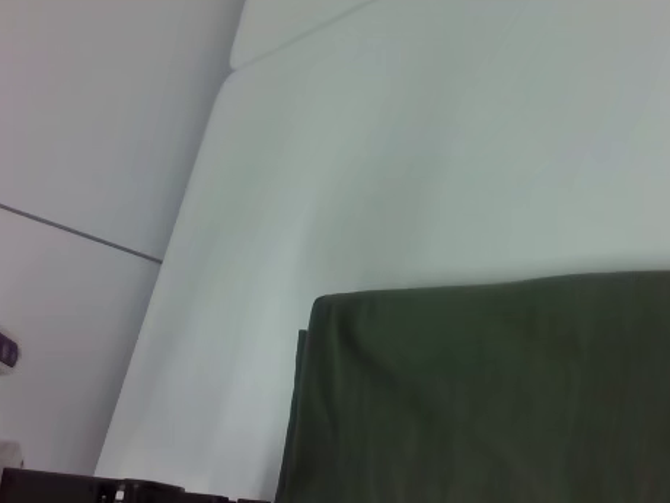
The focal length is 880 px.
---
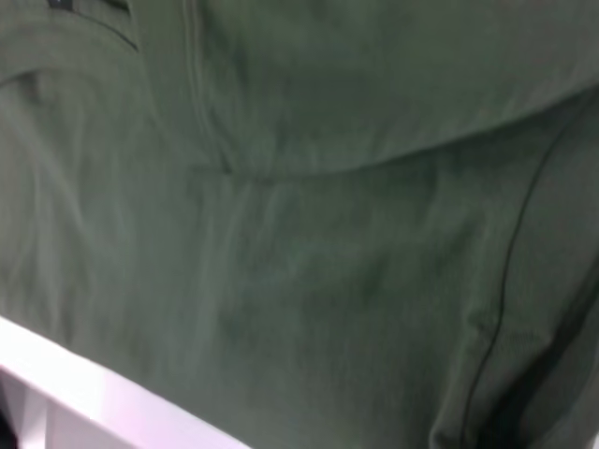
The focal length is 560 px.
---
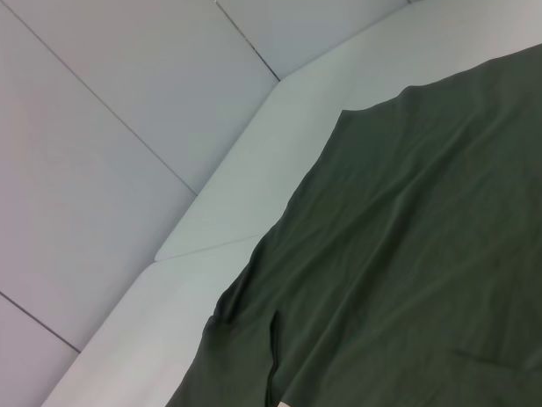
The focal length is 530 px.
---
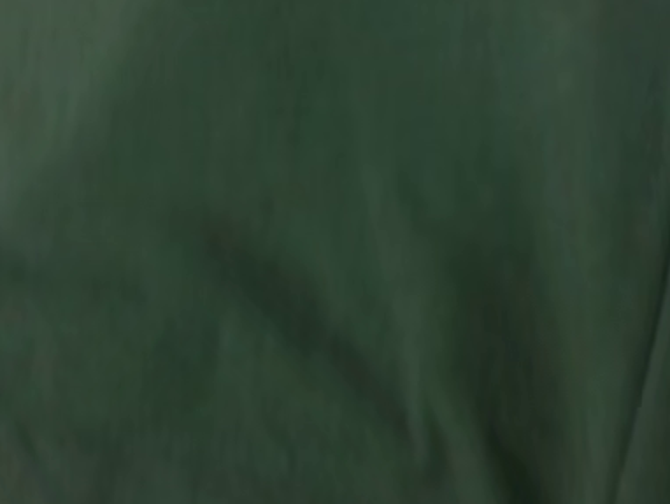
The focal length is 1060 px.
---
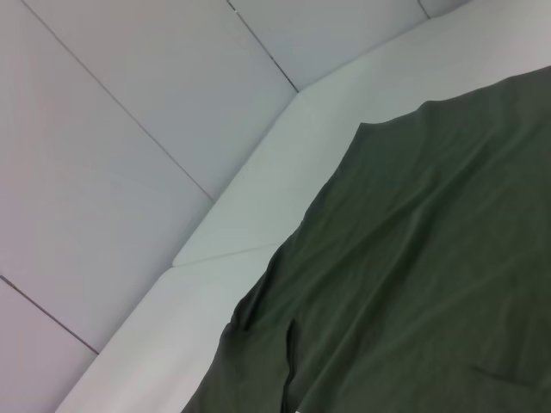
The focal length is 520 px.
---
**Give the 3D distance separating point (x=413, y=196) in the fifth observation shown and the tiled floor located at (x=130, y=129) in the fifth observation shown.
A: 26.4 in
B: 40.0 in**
A

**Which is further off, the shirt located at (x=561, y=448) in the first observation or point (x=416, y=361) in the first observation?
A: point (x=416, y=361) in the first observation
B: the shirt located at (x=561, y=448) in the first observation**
A

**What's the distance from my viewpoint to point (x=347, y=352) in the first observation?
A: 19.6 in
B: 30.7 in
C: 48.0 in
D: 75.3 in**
A

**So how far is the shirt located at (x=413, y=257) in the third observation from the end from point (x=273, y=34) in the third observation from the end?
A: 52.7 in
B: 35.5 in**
B

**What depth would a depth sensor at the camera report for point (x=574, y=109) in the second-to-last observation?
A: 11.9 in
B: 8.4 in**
B

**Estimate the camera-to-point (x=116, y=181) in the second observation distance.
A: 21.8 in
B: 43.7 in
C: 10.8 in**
C

